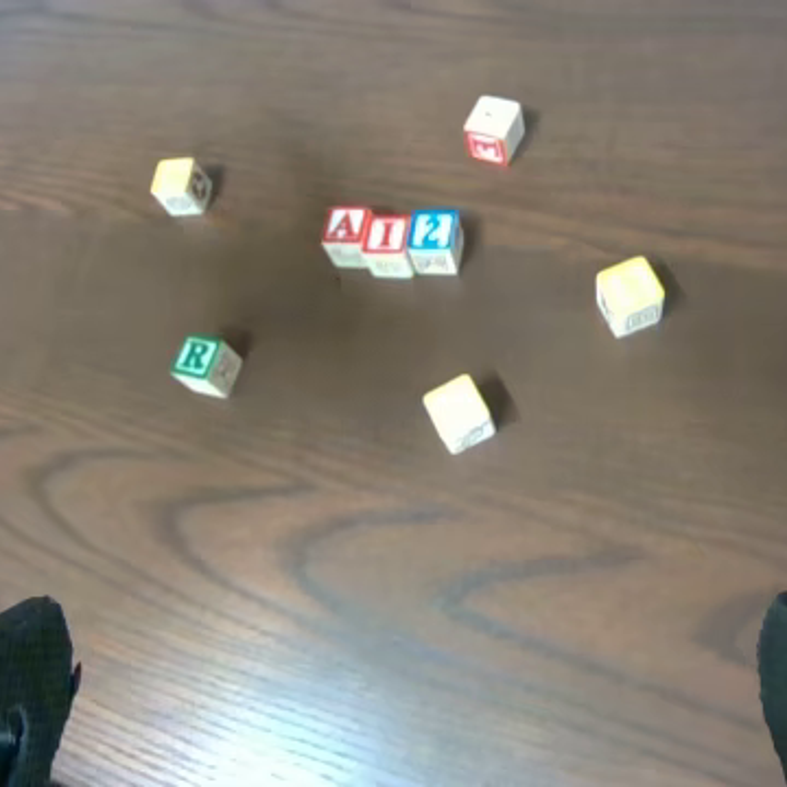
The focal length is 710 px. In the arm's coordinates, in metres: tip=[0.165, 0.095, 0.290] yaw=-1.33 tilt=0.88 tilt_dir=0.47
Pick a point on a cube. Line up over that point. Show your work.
Cube: pixel (457, 407)
Going straight down, the gripper lands at: (562, 696)
Gap right in the picture ~ -0.044 m
Gap up in the picture ~ 0.151 m
Picture right, in the arm's axes = (cos(yaw), sin(yaw)) = (cos(-1.33), sin(-1.33)) = (0.238, -0.971)
Picture up, in the arm's axes = (-sin(yaw), cos(yaw)) = (0.971, 0.238)
Move = gap right * picture right + gap up * picture up = -0.044 * (0.238, -0.971) + 0.151 * (0.971, 0.238) = (0.136, 0.079) m
Target = tip + move = (0.165, 0.095) + (0.136, 0.079) = (0.301, 0.174) m
Distance to move = sqrt(0.136**2 + 0.079**2) = 0.157 m
Already lined up (within 0.02 m)? 0.157 >= 0.02, so no
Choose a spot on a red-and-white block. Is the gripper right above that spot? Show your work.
Red-and-white block: pixel (350, 219)
Going straight down, the gripper lands at: (562, 696)
Gap right in the picture ~ -0.113 m
Gap up in the picture ~ 0.292 m
Picture right, in the arm's axes = (cos(yaw), sin(yaw)) = (cos(-1.33), sin(-1.33)) = (0.238, -0.971)
Picture up, in the arm's axes = (-sin(yaw), cos(yaw)) = (0.971, 0.238)
Move = gap right * picture right + gap up * picture up = -0.113 * (0.238, -0.971) + 0.292 * (0.971, 0.238) = (0.257, 0.179) m
Target = tip + move = (0.165, 0.095) + (0.257, 0.179) = (0.422, 0.274) m
Distance to move = sqrt(0.257**2 + 0.179**2) = 0.313 m
Lined up (within 0.02 m)? 0.313 >= 0.02, so no
